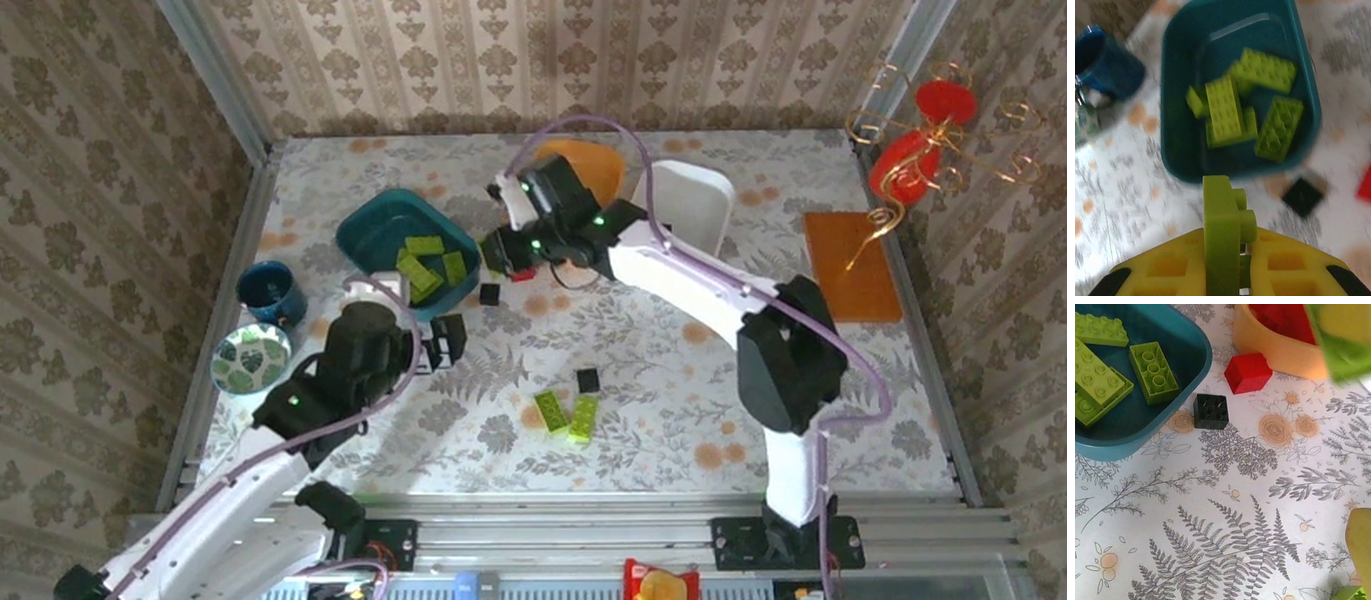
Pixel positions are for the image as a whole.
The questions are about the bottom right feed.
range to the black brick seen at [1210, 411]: 29.7 centimetres
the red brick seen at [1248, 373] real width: 5.2 centimetres
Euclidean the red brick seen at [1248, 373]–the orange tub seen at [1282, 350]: 4.7 centimetres
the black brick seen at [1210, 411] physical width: 3.5 centimetres
